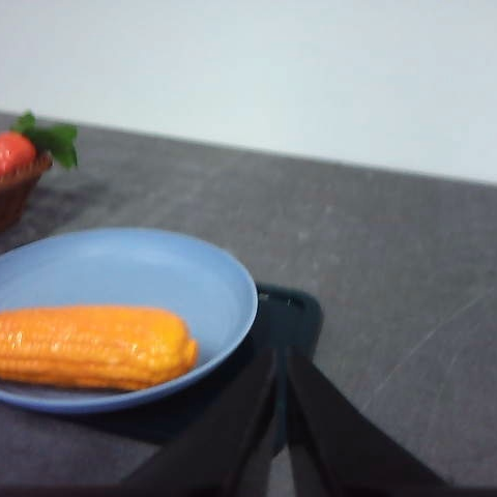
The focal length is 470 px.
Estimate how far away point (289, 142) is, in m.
0.740
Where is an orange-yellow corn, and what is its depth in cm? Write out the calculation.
Pixel: (71, 347)
Opposite edges: (72, 307), (72, 387)
Size in pixels = 387 − 307 = 80 px
True size ≈ 4.5 cm
Depth = focal length × true size / size in pixels = 470 × 4.5 / 80 = 26.4 cm
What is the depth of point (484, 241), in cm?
52.1
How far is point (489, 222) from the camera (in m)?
0.571
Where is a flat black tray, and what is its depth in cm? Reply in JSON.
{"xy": [291, 316], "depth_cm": 36.5}
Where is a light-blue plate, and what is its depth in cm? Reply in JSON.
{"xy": [147, 269], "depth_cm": 39.6}
